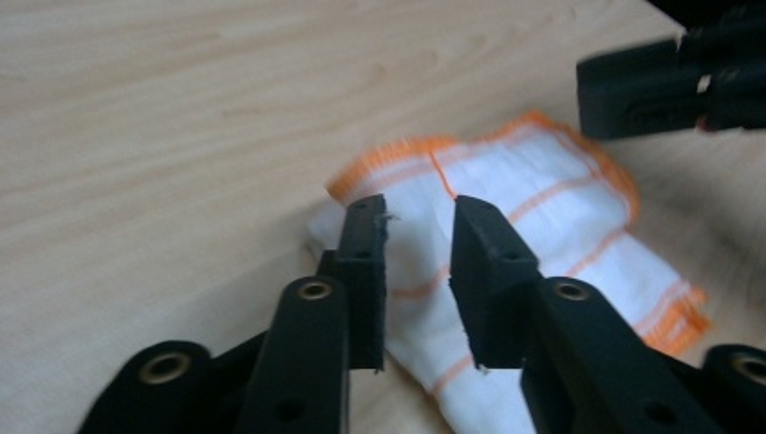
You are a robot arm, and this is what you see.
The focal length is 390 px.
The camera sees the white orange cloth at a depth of 6.6 inches.
